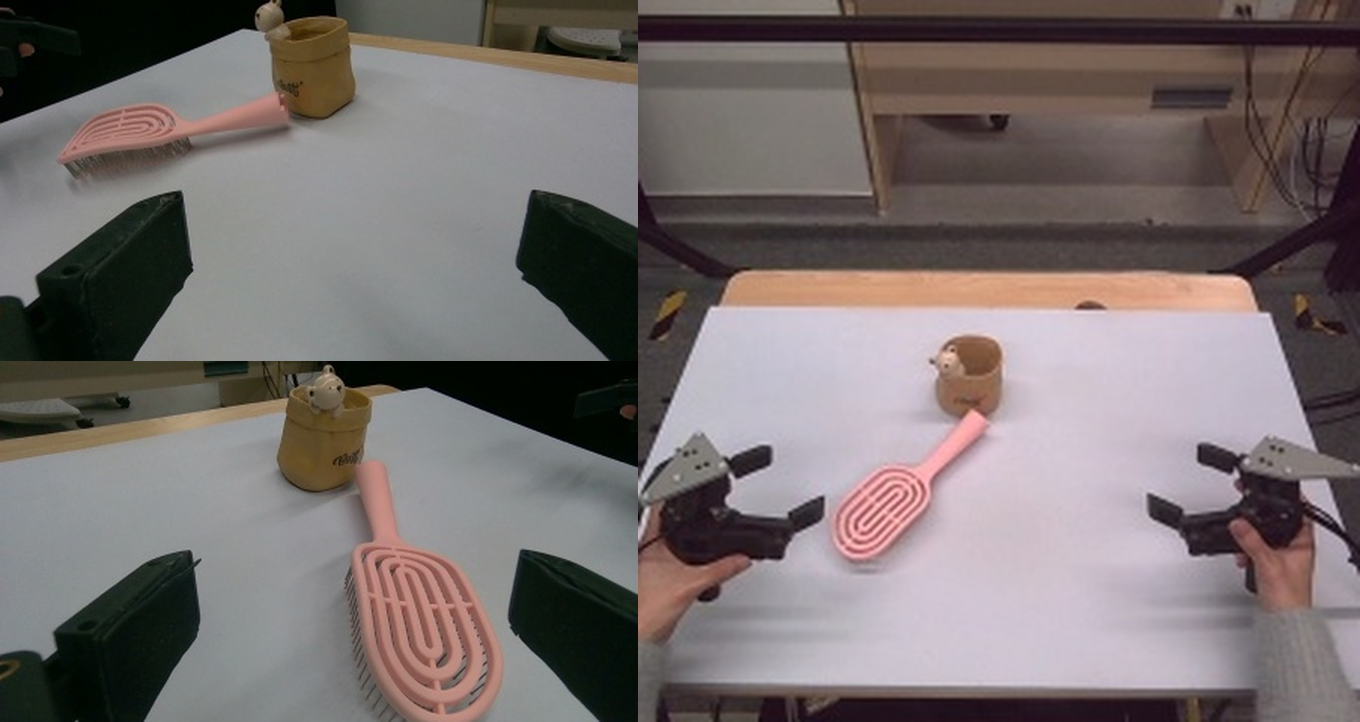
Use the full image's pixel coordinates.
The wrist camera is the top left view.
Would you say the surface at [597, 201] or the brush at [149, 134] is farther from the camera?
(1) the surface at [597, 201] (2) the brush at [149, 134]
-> (2)
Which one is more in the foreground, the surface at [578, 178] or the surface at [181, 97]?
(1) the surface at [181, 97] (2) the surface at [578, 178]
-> (2)
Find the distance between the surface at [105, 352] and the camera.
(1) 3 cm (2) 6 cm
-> (2)
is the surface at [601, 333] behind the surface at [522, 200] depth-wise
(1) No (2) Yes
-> (1)
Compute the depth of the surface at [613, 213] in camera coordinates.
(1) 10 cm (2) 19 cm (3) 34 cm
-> (2)
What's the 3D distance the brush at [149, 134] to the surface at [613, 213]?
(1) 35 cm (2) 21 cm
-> (1)
